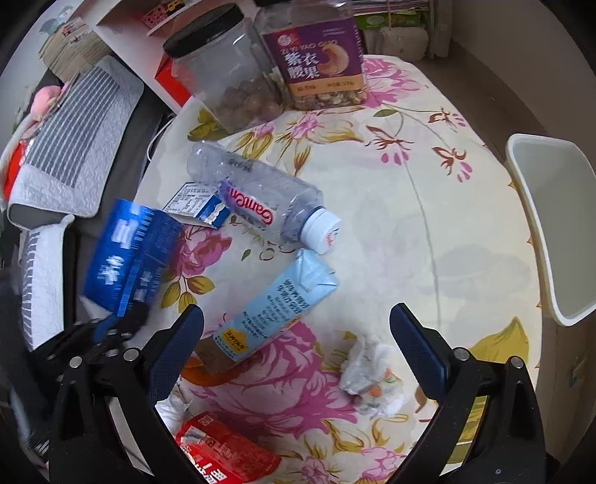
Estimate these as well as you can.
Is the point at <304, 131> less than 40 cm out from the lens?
yes
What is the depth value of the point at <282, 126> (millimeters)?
249 mm
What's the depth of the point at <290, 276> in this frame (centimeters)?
13.6 cm
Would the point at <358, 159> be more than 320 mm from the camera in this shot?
no
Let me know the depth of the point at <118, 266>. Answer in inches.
5.9 in
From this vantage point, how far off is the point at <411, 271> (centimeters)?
16.5 cm
